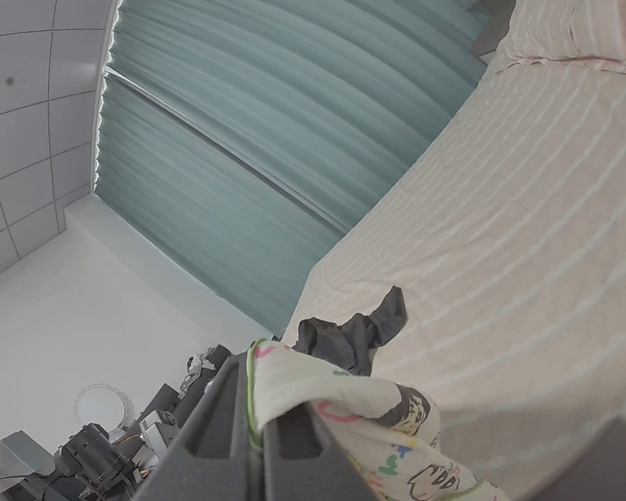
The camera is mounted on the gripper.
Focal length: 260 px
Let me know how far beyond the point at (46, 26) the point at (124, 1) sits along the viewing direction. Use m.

0.37

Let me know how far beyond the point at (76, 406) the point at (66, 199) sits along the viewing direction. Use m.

0.49

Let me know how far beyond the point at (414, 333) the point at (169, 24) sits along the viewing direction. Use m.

0.67

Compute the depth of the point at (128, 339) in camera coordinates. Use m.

2.19

